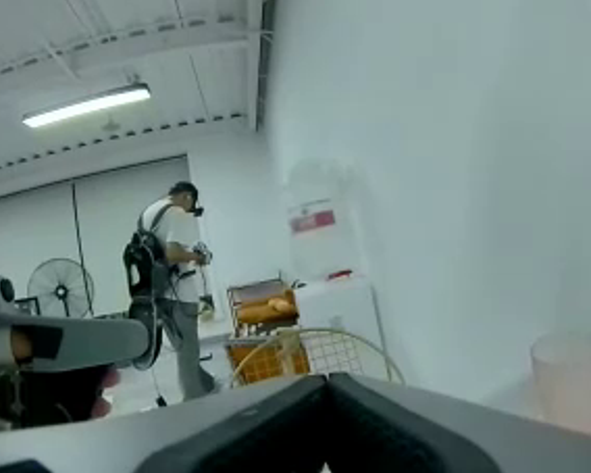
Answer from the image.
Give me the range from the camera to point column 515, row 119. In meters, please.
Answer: 0.4 meters
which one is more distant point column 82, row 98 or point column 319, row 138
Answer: Point column 82, row 98
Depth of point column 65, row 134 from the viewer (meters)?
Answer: 3.6 meters
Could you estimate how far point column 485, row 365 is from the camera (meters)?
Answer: 0.6 meters
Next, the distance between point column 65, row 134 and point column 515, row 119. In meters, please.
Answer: 4.8 meters
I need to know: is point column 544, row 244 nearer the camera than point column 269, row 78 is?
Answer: Yes
